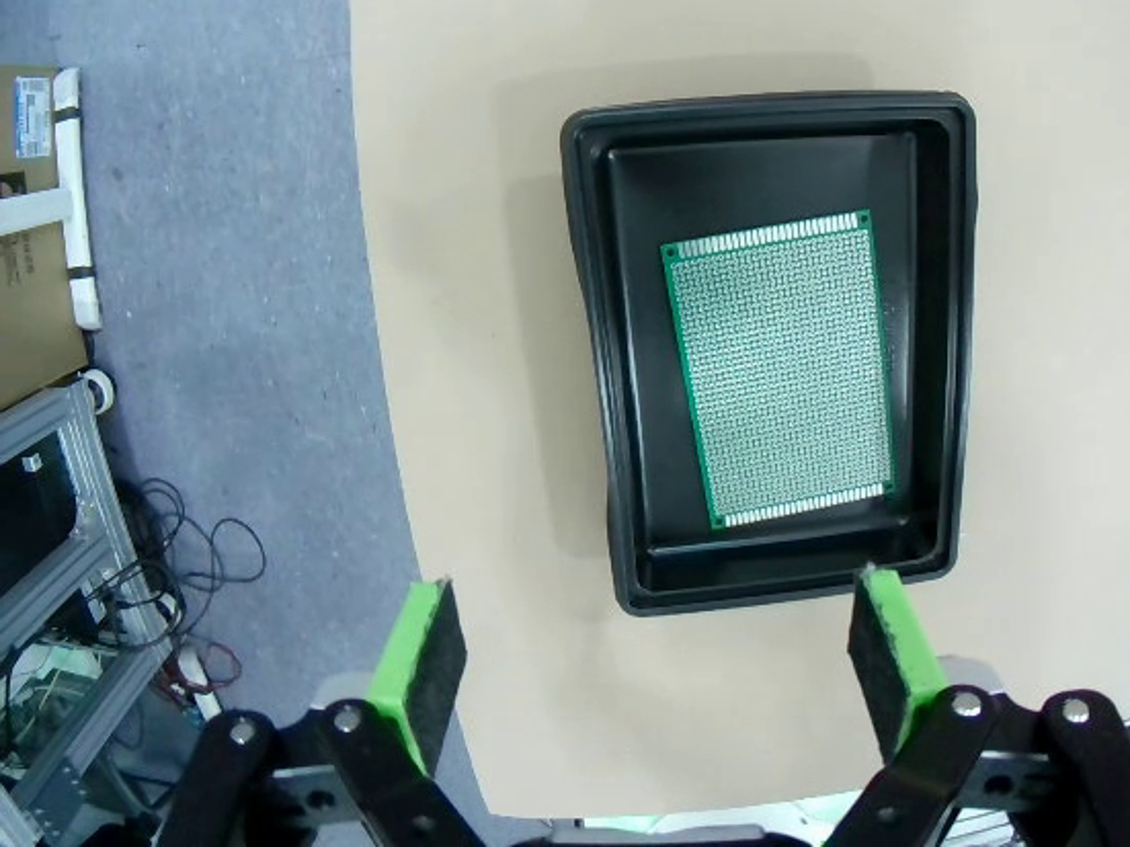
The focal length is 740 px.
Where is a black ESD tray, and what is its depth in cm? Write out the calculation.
Position in the image: (663, 171)
Opposite edges: (595, 364), (969, 330)
Apparent span = sqrt((969 - 595)^2 + (364 - 330)^2) = 376 px
Actual span: about 13.3 cm
Depth = focal length * actual span / apparent span = 740 * 13.3 / 376 = 26.2 cm
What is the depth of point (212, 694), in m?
1.38
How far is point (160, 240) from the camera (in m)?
1.09
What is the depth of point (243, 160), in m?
1.06
